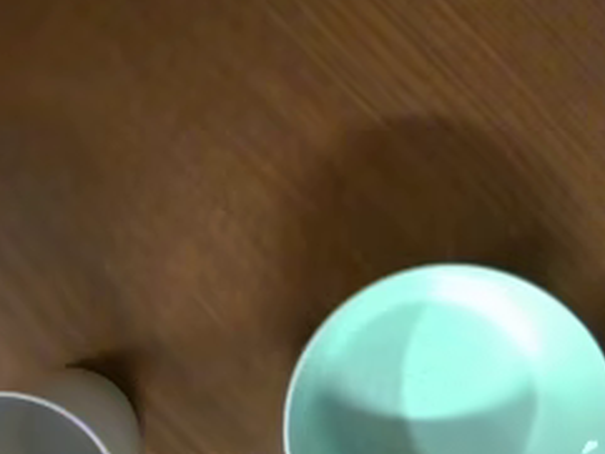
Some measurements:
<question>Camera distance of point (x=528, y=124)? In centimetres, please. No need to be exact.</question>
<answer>approximately 34 centimetres</answer>
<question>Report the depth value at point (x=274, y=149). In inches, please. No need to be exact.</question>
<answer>approximately 13 inches</answer>
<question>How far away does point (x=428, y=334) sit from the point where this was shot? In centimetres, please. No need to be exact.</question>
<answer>approximately 34 centimetres</answer>
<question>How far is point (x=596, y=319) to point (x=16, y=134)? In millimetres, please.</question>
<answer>approximately 253 millimetres</answer>
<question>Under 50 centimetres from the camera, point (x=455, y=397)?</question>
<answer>yep</answer>
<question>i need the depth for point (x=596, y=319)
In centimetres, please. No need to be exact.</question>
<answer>approximately 34 centimetres</answer>
